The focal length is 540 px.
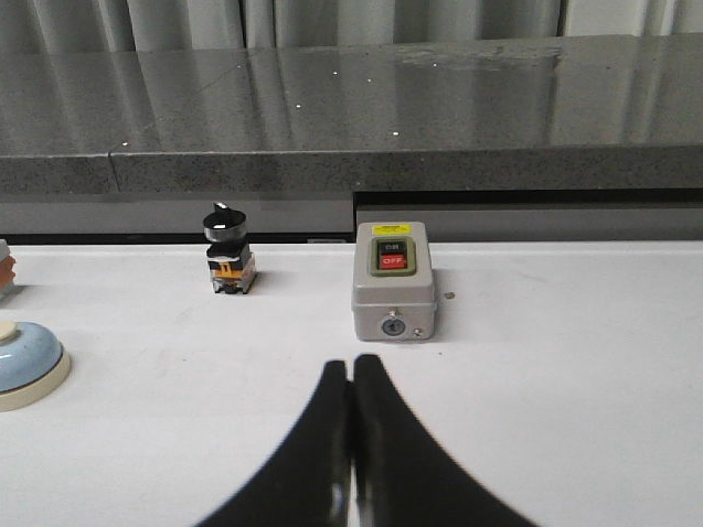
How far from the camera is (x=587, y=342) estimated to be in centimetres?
38.8

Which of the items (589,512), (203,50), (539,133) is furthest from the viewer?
(203,50)

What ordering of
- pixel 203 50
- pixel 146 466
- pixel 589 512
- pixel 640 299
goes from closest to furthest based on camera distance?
pixel 589 512
pixel 146 466
pixel 640 299
pixel 203 50

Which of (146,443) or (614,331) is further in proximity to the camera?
(614,331)

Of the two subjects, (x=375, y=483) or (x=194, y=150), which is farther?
(x=194, y=150)

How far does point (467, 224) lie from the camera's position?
520 millimetres

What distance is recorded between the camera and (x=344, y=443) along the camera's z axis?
81mm

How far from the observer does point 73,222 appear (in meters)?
0.550

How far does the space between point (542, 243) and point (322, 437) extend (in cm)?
47.1

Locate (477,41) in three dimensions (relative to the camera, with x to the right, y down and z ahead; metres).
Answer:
(0.230, -0.407, 0.994)

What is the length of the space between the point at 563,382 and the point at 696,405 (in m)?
0.075

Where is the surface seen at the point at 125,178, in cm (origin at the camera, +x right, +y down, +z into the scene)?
(-21.0, -7.9, 50.4)

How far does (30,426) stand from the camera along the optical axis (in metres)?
0.342

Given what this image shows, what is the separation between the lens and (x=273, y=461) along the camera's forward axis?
2.98 inches

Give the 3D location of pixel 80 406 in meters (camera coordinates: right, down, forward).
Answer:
(-0.175, 0.092, 0.355)

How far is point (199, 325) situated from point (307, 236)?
0.156 metres

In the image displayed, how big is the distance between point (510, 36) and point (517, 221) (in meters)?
0.651

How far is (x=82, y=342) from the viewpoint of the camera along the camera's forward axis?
41.4cm

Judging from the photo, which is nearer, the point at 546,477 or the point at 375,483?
the point at 375,483

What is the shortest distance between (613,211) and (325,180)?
0.265 metres

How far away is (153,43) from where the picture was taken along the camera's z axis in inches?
41.69

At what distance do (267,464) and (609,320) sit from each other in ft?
1.285

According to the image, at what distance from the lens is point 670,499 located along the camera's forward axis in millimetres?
280
